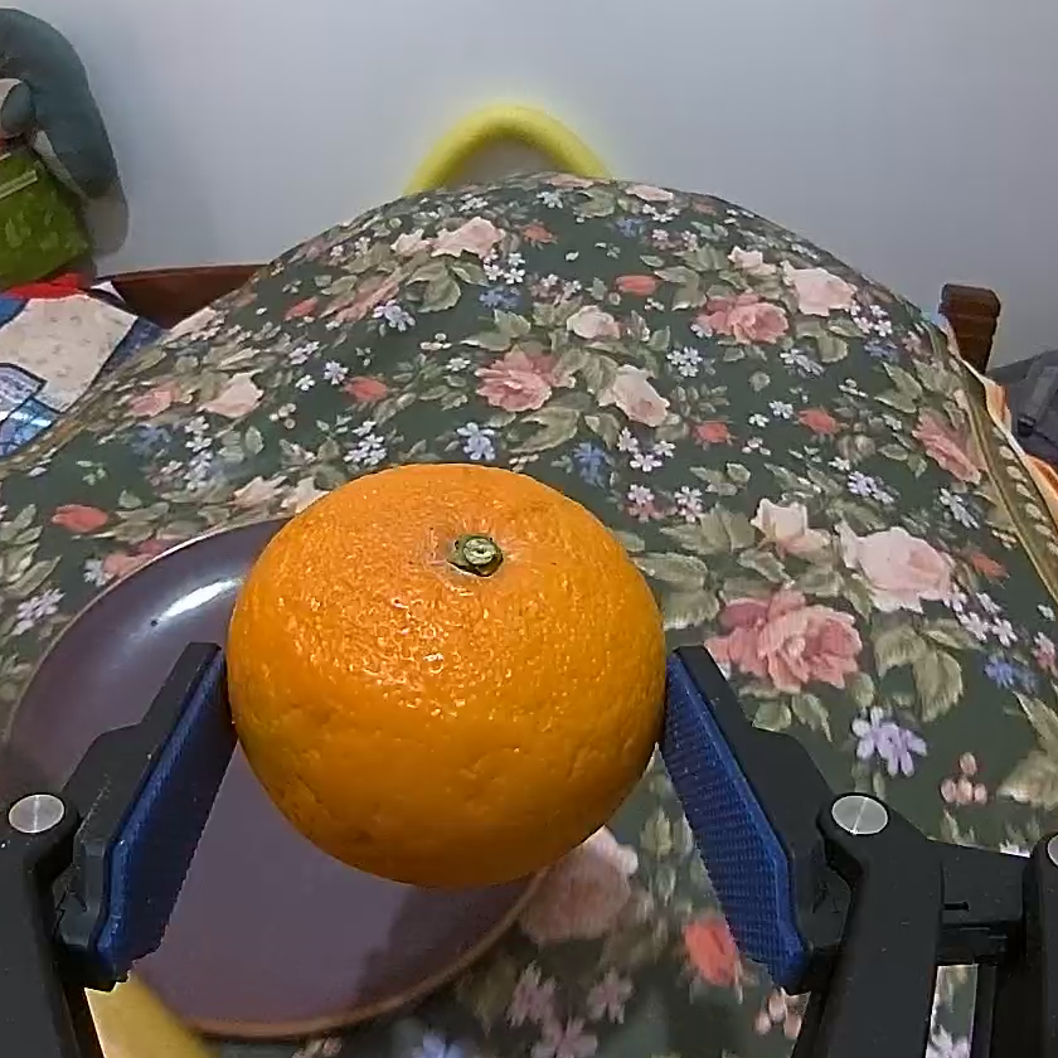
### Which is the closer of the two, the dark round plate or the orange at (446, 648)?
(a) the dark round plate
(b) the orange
b

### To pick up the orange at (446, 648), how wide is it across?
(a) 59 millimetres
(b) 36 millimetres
a

